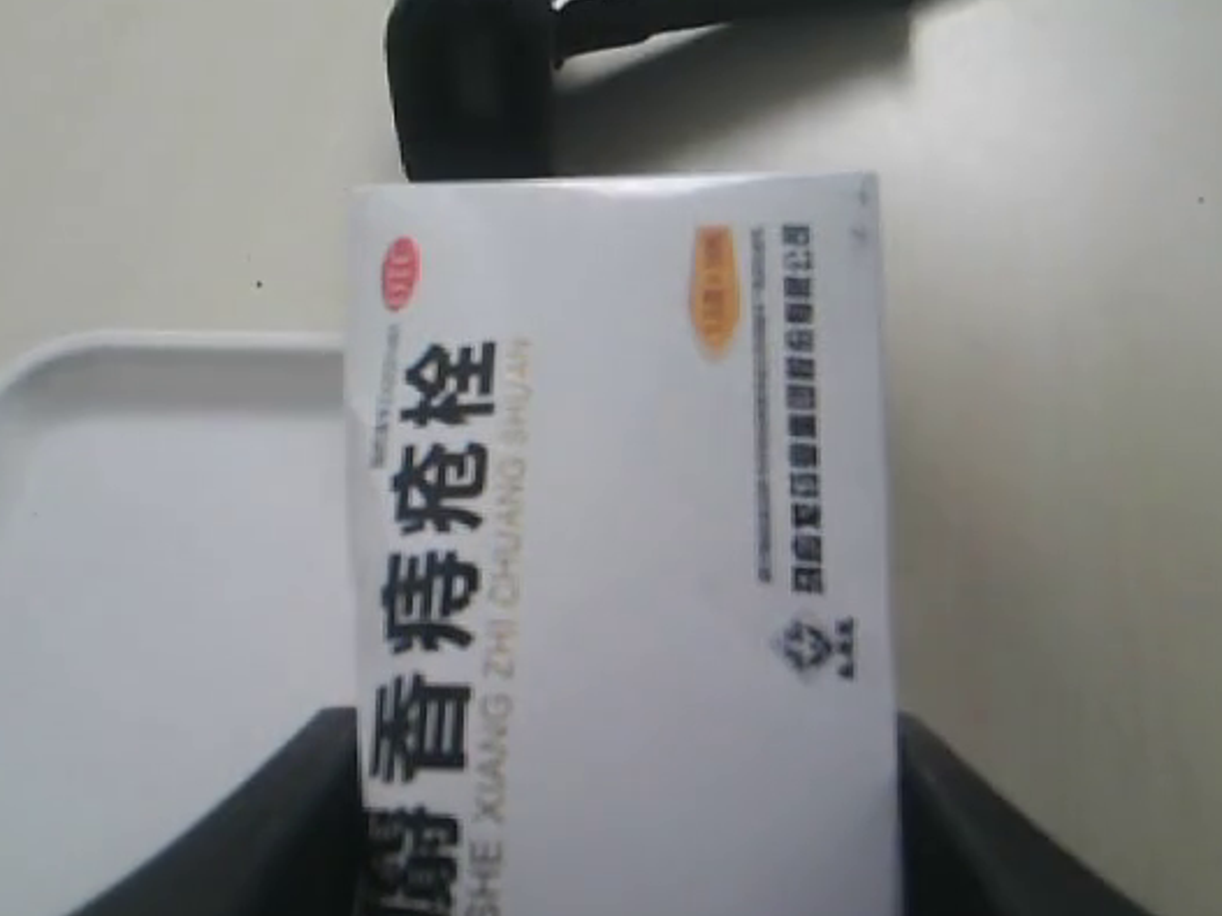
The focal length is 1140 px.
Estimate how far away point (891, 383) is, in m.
0.271
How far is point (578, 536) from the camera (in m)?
0.112
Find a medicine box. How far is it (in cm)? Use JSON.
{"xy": [617, 566], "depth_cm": 11.1}
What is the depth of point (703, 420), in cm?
11.4
